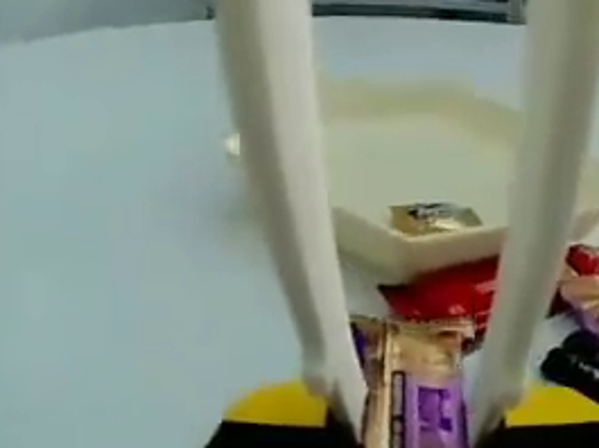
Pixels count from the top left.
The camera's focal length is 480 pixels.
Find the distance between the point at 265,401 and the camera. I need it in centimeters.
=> 10 centimeters from the camera.
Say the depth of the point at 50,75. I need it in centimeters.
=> Looks like 50 centimeters.
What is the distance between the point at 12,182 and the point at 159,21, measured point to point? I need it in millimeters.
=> Straight line: 2281 millimeters.
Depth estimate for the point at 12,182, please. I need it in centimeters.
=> 27 centimeters or so.
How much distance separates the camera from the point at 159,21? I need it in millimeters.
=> 2249 millimeters from the camera.
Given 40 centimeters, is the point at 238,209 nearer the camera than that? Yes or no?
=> Yes
